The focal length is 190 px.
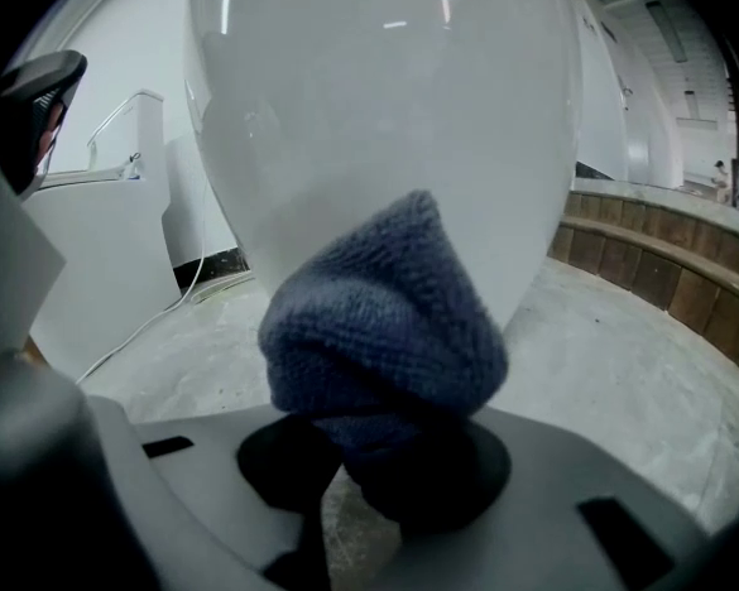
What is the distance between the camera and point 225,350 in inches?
9.15

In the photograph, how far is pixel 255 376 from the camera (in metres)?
0.182

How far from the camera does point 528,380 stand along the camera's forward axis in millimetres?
146

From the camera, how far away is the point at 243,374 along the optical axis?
0.187 metres

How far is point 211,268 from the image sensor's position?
1.997 ft

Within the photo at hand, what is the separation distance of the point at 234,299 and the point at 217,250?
0.350 m

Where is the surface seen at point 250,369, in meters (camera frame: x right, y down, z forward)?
(-0.138, 0.085, 0.193)

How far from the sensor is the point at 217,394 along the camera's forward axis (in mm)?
166

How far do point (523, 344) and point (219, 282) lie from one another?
817 millimetres

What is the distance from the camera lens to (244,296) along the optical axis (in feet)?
1.335

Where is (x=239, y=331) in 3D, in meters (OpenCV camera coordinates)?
(-0.209, 0.057, 0.269)

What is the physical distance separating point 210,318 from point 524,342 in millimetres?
532

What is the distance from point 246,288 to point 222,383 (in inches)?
13.37

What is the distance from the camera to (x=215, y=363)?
212 mm

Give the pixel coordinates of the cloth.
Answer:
(384,321)

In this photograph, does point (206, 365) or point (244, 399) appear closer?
point (244, 399)
